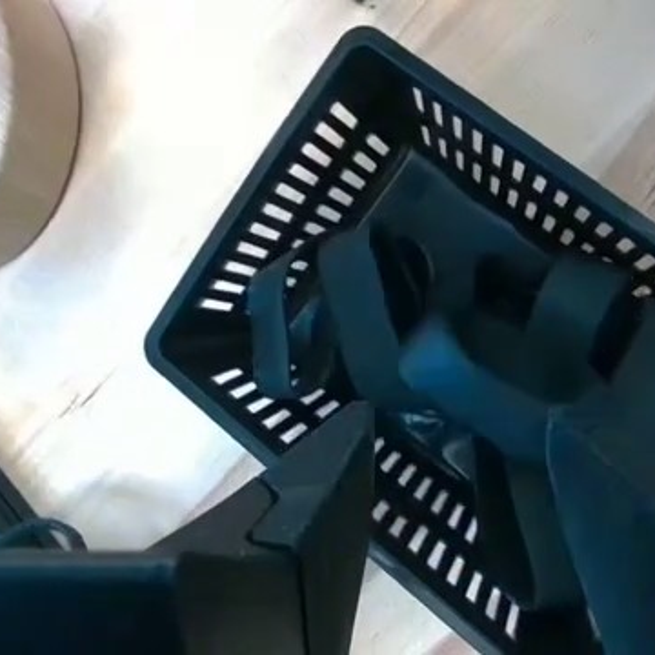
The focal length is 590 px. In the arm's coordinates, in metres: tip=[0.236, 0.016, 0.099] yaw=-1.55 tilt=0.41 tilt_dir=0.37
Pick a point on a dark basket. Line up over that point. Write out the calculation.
Dark basket: pixel (381, 111)
Spot straight below the gripper: (466, 410)
Offset right in the image ≈ -0.025 m
Offset up in the image ≈ 0.089 m
Image right, in the arm's axes = (cos(yaw), sin(yaw)) = (cos(-1.55), sin(-1.55)) = (0.021, -1.000)
Image up, in the arm's axes = (-sin(yaw), cos(yaw)) = (1.000, 0.021)
Move = offset right · image right + offset up · image up = -0.025 · (0.021, -1.000) + 0.089 · (1.000, 0.021) = (0.088, 0.027) m
New position = tip + move = (0.236, 0.016) + (0.088, 0.027) = (0.324, 0.043) m
Distance to move = √(0.088² + 0.027²) = 0.092 m
Lined up to begin with (within 0.02 m)? 0.092 ≥ 0.02, so no
